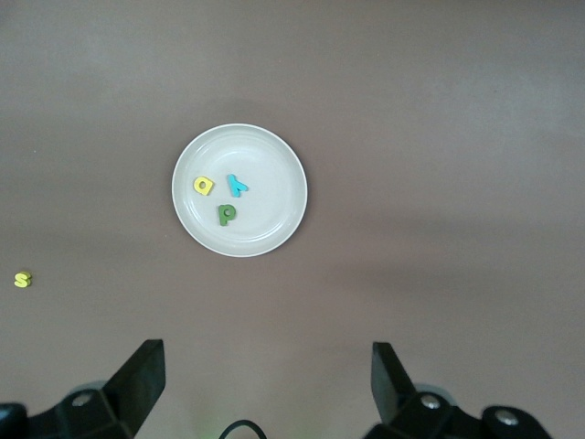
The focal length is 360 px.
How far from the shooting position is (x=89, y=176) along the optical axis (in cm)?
53.9

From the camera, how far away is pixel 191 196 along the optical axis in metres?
0.537

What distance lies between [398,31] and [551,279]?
1.534 feet

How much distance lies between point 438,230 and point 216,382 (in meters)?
0.464

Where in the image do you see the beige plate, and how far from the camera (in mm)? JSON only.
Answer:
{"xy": [264, 165], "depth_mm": 530}

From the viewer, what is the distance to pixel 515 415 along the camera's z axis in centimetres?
9.5

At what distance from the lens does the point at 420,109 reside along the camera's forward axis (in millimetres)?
518

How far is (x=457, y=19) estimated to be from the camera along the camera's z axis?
1.606 ft

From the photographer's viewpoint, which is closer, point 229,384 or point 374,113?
point 374,113

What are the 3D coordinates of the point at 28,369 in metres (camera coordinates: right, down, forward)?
(-0.471, 0.262, 0.620)

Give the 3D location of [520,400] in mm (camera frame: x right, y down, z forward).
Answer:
(409, 324, 634)

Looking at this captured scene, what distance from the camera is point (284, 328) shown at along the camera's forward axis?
0.603m

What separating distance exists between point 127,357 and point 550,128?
0.781m

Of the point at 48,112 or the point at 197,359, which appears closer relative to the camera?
the point at 48,112

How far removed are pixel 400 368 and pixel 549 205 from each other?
0.567 meters

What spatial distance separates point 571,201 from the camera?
1.810ft

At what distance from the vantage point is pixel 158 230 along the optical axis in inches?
22.09

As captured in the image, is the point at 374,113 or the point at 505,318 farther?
the point at 505,318
